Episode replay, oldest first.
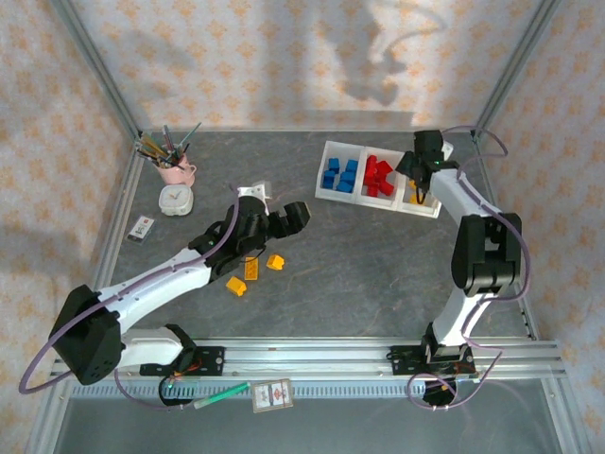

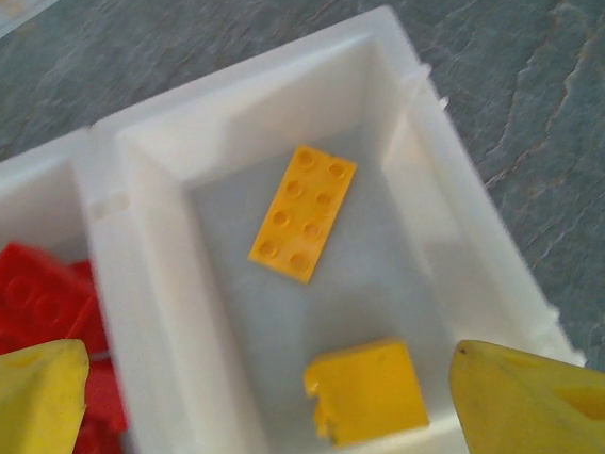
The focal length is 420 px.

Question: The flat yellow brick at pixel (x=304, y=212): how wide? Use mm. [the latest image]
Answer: about 31 mm

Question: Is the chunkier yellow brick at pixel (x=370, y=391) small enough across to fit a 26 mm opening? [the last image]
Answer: no

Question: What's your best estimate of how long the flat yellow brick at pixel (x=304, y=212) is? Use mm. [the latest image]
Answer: about 64 mm

